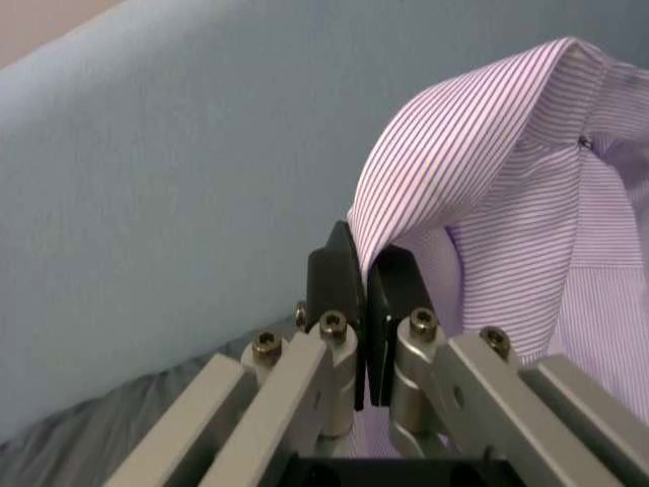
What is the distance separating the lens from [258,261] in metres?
0.523

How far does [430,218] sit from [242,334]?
1.687 feet

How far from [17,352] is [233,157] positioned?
433 mm

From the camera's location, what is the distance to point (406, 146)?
0.120 meters

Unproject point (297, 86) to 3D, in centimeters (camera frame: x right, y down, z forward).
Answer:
(-3.0, -14.9, 41.1)

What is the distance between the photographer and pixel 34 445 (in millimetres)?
544

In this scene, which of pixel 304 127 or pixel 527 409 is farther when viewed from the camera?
pixel 304 127

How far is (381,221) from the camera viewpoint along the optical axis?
11.8 centimetres

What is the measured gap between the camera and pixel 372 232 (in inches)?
4.70

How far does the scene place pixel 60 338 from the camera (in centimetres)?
52.4

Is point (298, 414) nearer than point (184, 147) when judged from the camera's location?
Yes

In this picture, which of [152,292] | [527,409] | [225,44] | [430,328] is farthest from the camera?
[152,292]

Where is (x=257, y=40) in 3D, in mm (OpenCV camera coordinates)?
(-75, -178, 379)

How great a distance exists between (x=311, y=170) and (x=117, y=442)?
0.419 meters

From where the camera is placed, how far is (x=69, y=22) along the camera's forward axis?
446 millimetres

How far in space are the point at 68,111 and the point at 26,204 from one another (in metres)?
0.118

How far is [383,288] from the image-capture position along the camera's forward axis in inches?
4.14

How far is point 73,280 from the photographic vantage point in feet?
1.578

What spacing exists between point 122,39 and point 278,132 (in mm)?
191

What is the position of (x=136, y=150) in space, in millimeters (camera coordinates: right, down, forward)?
(-234, -90, 413)

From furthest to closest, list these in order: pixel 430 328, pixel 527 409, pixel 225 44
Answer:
pixel 225 44 → pixel 430 328 → pixel 527 409

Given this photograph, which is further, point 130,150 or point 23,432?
point 23,432

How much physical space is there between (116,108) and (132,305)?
24.1 cm
